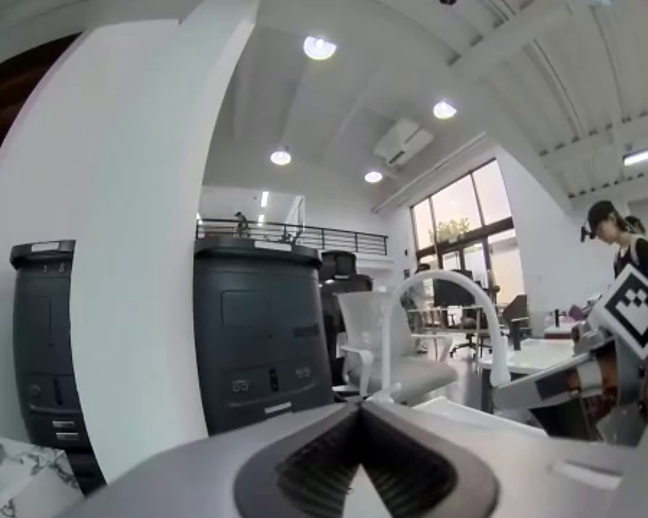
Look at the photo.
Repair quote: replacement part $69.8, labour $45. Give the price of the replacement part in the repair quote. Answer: $69.8
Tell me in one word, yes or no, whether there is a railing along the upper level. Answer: Yes
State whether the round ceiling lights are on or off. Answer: The round ceiling lights are on.
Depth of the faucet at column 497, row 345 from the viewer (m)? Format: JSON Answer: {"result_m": 0.22}
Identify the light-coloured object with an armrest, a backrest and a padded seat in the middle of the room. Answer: It is an office chair.
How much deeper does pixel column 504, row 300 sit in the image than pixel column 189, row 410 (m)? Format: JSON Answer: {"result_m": 3.51}
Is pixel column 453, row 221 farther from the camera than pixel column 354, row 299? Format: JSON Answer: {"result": true}
